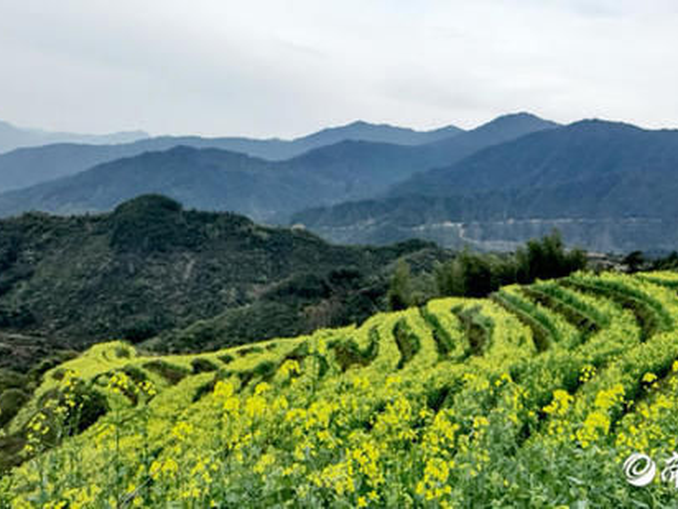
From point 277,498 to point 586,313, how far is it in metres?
20.7

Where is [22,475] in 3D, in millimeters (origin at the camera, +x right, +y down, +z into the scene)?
(-4341, 3061, 8674)

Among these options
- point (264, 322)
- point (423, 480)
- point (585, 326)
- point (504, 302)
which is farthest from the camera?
point (264, 322)

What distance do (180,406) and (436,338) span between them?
1118 centimetres

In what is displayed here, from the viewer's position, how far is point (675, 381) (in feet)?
26.0

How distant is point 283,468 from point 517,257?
44.8 metres

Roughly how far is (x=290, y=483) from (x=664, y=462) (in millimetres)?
3722

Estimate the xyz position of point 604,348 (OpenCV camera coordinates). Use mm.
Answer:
(7195, 2554, 15176)

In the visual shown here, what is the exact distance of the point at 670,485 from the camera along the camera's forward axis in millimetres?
4715

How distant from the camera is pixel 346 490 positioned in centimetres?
569

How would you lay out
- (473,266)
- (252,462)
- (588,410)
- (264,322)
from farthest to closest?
1. (264,322)
2. (473,266)
3. (588,410)
4. (252,462)

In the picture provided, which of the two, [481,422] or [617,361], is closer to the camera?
[481,422]

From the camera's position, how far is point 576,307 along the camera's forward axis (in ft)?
83.3

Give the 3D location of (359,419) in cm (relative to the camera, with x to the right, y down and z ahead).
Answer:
(41, 312, 1112)

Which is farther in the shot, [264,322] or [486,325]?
[264,322]

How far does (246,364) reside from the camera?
27.0 m

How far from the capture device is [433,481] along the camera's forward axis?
16.8 ft

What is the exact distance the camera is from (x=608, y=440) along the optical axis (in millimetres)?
7619

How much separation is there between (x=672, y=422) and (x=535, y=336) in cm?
1610

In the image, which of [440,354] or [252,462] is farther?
[440,354]

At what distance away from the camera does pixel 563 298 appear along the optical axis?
27.8 metres

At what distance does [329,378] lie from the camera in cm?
1959

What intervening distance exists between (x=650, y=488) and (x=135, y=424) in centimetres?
544
